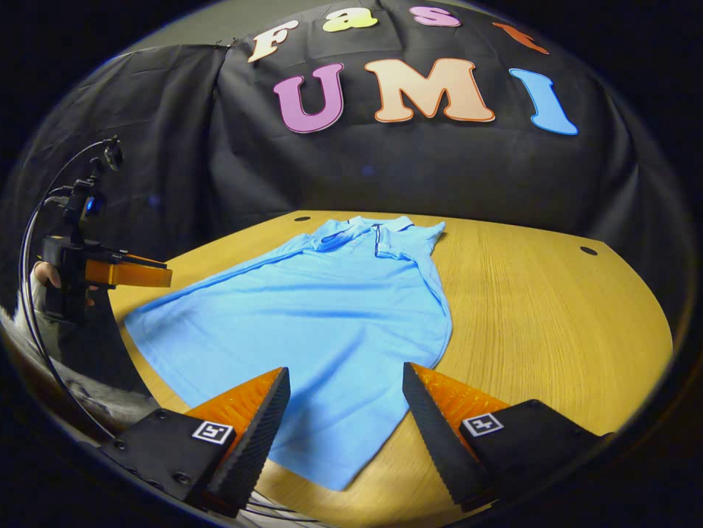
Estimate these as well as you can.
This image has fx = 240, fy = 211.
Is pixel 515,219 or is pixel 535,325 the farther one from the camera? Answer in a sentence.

Between pixel 515,219 and pixel 535,325, the one lying at greater depth is pixel 515,219.

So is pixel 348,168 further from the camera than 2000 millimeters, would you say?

no

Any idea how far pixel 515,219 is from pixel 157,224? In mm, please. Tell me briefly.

Straight-line distance, pixel 515,219 to pixel 157,224: 1261 millimeters.

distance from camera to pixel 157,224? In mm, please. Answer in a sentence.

Pixel 157,224 sits 666 millimeters from the camera.

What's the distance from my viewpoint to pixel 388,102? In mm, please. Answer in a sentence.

Relative to the camera, pixel 388,102 sits at a depth of 563 millimeters.

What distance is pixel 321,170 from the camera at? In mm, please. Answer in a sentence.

From the viewpoint of this photo, pixel 321,170 is 775 millimeters away.

